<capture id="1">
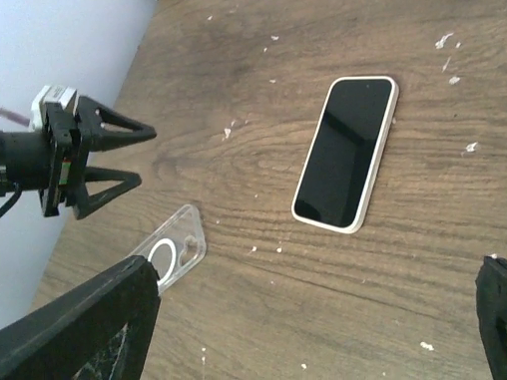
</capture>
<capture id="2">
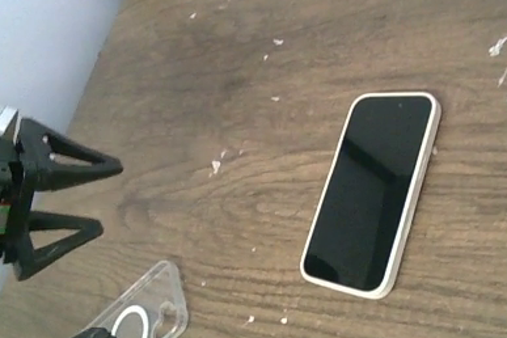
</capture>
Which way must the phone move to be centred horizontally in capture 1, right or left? left
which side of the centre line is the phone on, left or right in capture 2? right
